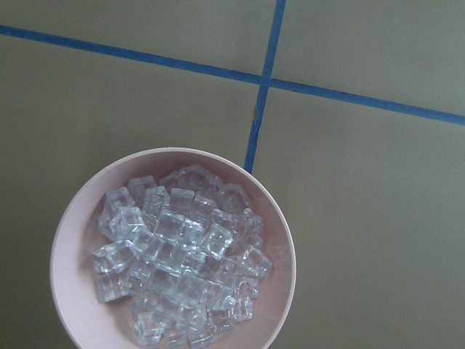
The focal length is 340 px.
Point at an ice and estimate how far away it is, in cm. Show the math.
Pixel: (138, 185)
Edges: (130, 195), (154, 183)
Span in pixels = √((154 - 130)² + (195 - 183)²) = 27 px
Real span ≈ 2.5 cm
Depth = focal length × real span / span in pixels = 340 × 2.5 / 27 = 31.5 cm
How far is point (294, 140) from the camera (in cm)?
37.6
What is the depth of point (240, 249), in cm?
32.7
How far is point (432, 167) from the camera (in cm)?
37.8
